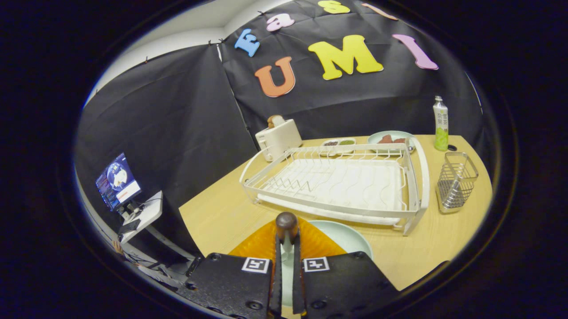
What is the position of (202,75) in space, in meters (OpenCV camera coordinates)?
(-0.634, -0.744, 0.701)

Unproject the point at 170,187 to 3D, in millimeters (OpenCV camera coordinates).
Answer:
(-752, 176, 669)

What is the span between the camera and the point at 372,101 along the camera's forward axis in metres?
0.557

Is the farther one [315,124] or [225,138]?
[225,138]

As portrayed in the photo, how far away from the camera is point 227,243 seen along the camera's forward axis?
249mm

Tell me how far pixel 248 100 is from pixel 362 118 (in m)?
0.809

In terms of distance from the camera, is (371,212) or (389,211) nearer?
(389,211)

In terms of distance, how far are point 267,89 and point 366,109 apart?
2.079 feet

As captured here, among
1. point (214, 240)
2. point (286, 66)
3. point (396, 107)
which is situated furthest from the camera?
point (286, 66)

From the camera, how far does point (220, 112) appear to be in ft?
2.921

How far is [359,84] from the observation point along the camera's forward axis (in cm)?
54.2

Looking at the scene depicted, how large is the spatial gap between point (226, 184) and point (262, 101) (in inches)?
27.51

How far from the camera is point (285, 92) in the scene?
0.786 meters

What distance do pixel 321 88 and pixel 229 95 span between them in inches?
27.44

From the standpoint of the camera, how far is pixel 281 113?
891 mm

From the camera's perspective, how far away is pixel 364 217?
8.07 inches

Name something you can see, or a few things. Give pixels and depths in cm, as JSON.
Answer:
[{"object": "dish rack", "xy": [337, 184], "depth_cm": 34.3}]

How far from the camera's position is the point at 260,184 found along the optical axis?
455 mm
